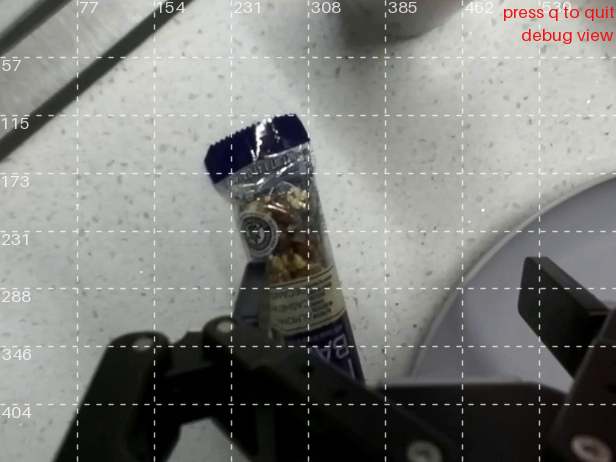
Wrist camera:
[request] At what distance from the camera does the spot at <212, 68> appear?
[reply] 0.20 m
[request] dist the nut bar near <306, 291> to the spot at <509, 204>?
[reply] 0.10 m
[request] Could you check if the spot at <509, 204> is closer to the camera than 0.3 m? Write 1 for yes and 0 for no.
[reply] 1
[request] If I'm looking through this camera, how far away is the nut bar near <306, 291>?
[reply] 0.20 m
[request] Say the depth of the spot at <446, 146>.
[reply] 0.21 m
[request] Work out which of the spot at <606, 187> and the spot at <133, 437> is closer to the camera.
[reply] The spot at <133, 437>
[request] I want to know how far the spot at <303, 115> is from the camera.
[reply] 0.20 m
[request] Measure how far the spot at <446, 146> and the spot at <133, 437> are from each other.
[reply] 0.17 m
